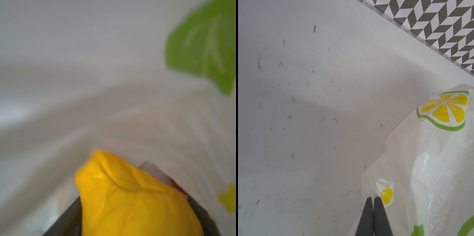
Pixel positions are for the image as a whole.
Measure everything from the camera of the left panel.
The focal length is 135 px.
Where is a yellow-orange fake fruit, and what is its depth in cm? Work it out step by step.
Pixel: (113, 177)
Opposite edges: (80, 195), (183, 195)
Size in the image = 183 - 80 = 103 px
Physical size ≈ 5.4 cm
Distance = focal length * physical size / size in the image = 135 * 5.4 / 103 = 7.1 cm
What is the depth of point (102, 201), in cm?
6.6
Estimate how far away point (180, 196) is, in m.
0.07
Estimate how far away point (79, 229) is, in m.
0.07
